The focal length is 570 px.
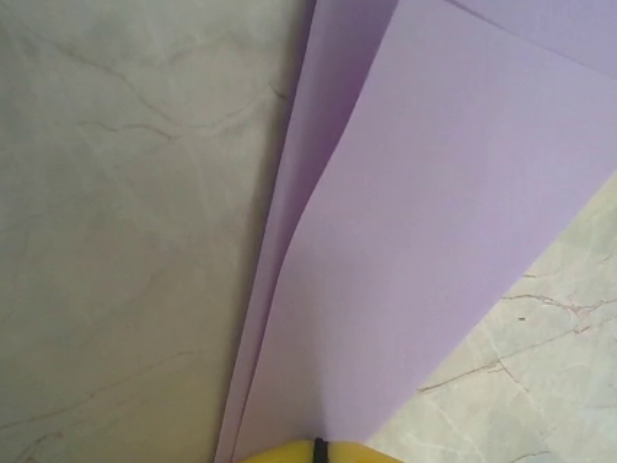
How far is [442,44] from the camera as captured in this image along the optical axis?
80mm

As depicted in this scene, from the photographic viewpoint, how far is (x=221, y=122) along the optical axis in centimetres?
6.6

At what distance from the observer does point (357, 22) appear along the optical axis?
0.071m

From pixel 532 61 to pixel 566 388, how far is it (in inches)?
3.39

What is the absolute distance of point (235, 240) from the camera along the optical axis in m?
0.071

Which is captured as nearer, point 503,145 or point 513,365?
point 503,145

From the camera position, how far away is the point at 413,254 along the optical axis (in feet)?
0.295

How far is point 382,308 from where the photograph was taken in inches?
3.54

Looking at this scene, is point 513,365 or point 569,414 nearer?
point 513,365

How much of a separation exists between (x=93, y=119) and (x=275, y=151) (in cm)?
2.2

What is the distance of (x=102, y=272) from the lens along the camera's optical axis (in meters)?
0.063

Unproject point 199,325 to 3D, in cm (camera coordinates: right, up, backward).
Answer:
(-1.4, -1.2, -7.2)

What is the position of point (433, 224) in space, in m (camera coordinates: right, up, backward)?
(0.020, 0.001, -0.090)

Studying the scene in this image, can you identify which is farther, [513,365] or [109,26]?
[513,365]

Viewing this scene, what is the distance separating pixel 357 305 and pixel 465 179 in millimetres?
27

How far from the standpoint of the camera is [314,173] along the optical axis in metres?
0.075

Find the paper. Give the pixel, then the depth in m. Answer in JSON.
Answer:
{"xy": [440, 199], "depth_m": 0.090}
